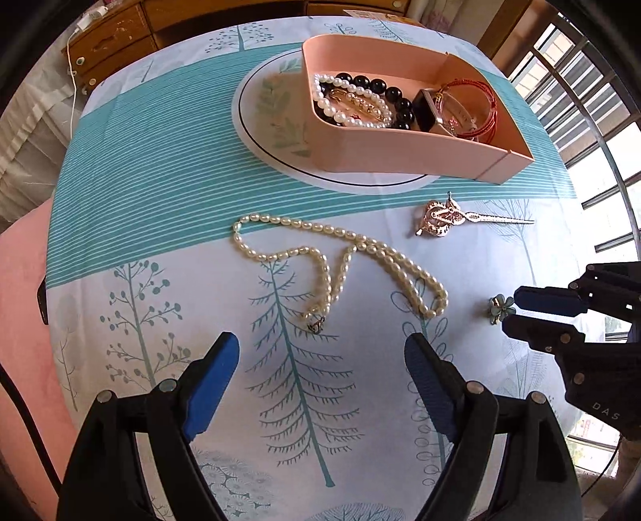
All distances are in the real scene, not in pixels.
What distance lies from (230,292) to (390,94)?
0.662 feet

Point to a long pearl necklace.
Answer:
[341, 256]

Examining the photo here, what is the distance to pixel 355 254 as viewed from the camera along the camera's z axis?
0.151 meters

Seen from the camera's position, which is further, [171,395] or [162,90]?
[162,90]

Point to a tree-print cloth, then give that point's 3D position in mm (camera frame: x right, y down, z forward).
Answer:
[280,380], at (-23, 64, 135)

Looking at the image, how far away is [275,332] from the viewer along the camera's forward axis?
0.140 m

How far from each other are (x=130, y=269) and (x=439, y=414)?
197mm

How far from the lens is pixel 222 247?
0.146 metres

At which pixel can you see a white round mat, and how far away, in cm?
[272,120], 16.5 cm

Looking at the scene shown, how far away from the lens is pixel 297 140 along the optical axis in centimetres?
16.2

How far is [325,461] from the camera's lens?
127 millimetres

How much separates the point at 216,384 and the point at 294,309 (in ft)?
0.219

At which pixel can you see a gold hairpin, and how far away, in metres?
(448, 218), 0.155 metres

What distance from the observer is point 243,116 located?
0.539ft

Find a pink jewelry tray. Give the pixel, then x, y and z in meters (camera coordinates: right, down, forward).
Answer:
(400, 154), at (0.053, -0.076, 0.140)

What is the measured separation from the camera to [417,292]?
14.6cm

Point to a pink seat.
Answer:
(20, 301)

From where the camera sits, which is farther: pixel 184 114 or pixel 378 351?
pixel 184 114

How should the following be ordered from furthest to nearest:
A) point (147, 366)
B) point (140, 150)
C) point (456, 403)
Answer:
point (140, 150), point (147, 366), point (456, 403)

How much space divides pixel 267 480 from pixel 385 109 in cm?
29.4

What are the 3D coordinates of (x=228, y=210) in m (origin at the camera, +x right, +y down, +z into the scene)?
(-0.059, -0.040, 0.150)

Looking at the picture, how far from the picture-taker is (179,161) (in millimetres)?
154

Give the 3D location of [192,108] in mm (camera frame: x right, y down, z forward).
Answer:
(-113, -147, 164)
